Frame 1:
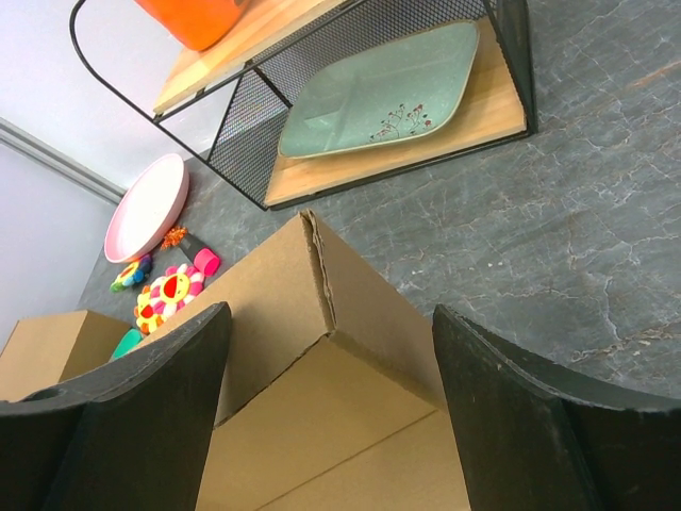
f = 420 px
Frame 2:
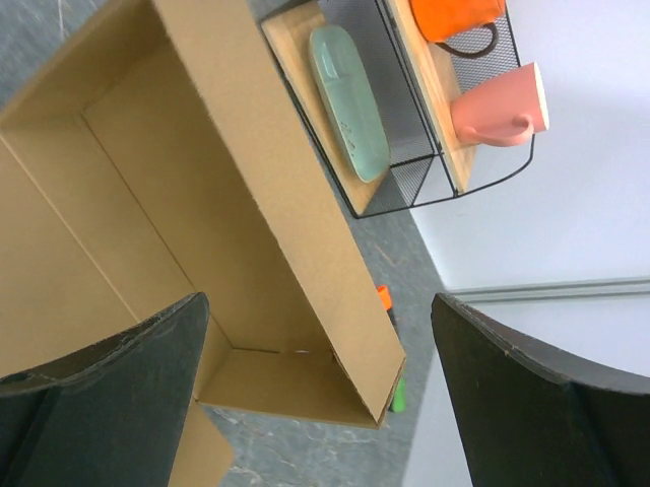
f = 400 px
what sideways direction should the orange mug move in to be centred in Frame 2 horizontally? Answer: left
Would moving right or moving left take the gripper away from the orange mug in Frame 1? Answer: right
